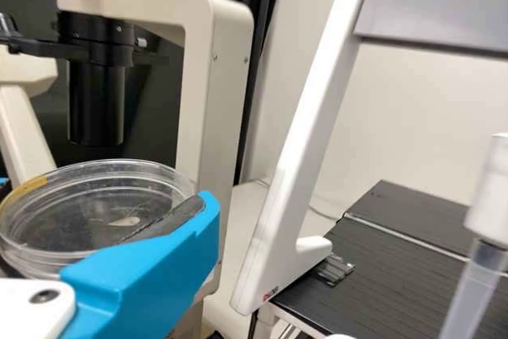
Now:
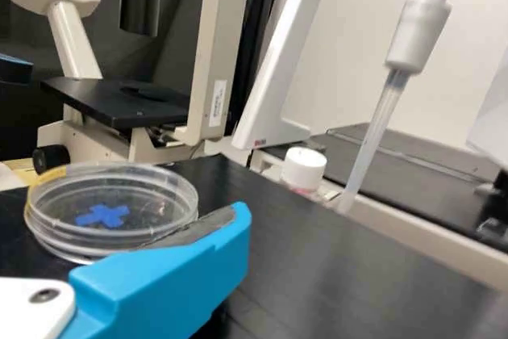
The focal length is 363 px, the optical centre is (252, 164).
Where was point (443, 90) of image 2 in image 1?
[461, 136]
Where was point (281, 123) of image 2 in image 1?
[299, 253]
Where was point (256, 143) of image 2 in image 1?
[265, 297]
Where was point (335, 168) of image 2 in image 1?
[378, 318]
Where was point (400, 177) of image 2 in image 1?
hidden
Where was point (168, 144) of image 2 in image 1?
hidden
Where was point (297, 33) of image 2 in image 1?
[314, 148]
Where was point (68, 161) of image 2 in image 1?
hidden
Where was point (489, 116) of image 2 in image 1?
out of view
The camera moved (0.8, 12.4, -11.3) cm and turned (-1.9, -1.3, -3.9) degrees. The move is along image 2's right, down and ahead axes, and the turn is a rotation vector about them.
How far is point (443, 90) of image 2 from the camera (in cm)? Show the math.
Same point in image 1: (461, 136)
Lens distortion: small
Corrected for the turn = (461, 136) rotated by (1.9, 1.3, 3.9) degrees = (475, 138)
Parallax in y = 138 − 90 = 48 px
Pixels from centre = 138 − 164 = -26 px
Depth = (focal length × move down − pixels from centre × move ahead) / parallax = (363 × 12.4 − (-26) × (-11.3)) / 48 = (4501.2 − 293.8) / 48 = 4207.4 / 48 = 87.7 cm
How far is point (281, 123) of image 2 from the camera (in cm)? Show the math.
Same point in image 1: (299, 253)
Lens distortion: small
Corrected for the turn = (299, 253) rotated by (1.9, 1.3, 3.9) degrees = (301, 244)
Parallax in y = 244 − 123 = 121 px
Pixels from centre = 244 − 164 = 80 px
Depth = (focal length × move down − pixels from centre × move ahead) / parallax = (363 × 12.4 − 80 × (-11.3)) / 121 = (4501.2 − (-904)) / 121 = 5405.2 / 121 = 44.7 cm
